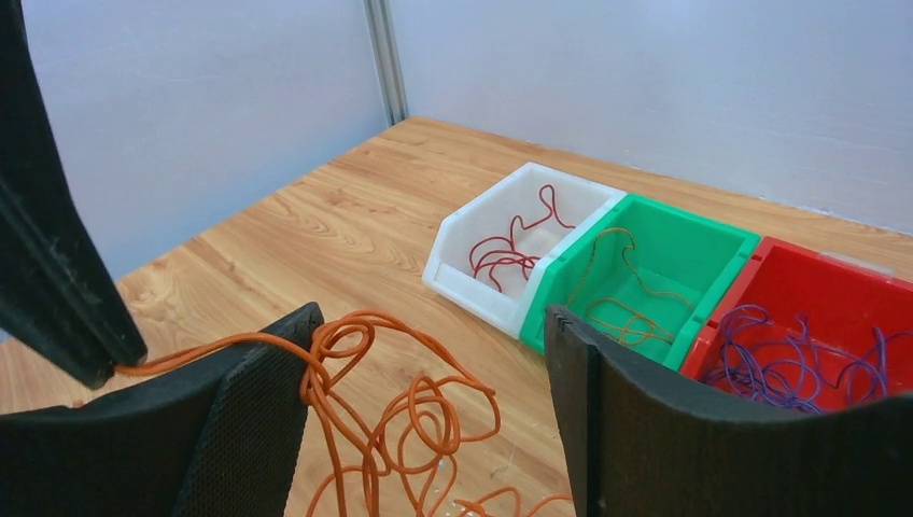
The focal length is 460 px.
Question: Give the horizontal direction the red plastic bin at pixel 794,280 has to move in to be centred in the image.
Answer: Left.

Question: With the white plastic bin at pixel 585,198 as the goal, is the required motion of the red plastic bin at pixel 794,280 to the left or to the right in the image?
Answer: Left.

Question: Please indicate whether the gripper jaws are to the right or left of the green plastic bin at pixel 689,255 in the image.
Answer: Left.

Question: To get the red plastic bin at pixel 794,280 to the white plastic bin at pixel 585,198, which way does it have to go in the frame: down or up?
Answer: Up.

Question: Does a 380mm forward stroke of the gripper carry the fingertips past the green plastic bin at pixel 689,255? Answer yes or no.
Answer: Yes.

